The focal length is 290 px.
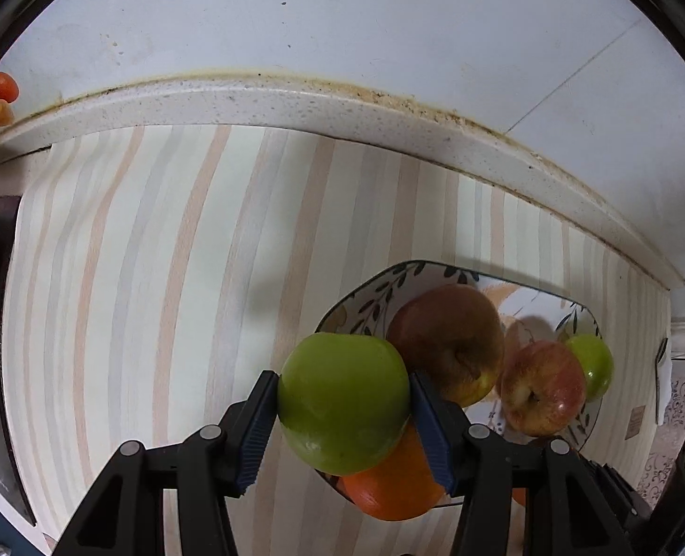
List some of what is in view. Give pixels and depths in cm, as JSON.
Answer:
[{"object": "patterned plate", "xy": [373, 287], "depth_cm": 15.6}, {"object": "brownish apple", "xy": [448, 339], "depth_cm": 11.9}, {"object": "green apple", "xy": [343, 402], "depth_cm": 9.1}, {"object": "striped mat", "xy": [152, 287], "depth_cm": 16.2}]

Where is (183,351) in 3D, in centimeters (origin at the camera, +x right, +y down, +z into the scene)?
(-10.1, 4.5, 15.9)

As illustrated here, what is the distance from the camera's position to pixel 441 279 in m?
0.17

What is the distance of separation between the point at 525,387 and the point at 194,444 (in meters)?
0.18

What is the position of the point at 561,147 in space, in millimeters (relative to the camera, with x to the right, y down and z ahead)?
(166, -105, 157)

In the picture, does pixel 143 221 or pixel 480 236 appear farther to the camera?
pixel 480 236

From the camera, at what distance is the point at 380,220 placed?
19.3 cm

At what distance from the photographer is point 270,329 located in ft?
0.56

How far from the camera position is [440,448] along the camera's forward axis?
0.07m

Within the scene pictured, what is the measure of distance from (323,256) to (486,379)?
0.12 m

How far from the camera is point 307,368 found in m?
0.10

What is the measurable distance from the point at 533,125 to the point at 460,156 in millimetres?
65

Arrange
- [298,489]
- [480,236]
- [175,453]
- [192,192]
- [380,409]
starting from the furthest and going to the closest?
[480,236] > [192,192] > [298,489] > [380,409] > [175,453]

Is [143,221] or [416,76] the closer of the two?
[416,76]

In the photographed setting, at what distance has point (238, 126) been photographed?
0.19m

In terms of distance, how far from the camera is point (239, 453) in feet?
0.21

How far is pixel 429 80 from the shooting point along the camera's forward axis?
0.14 metres

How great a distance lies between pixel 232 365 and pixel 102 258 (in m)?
0.13
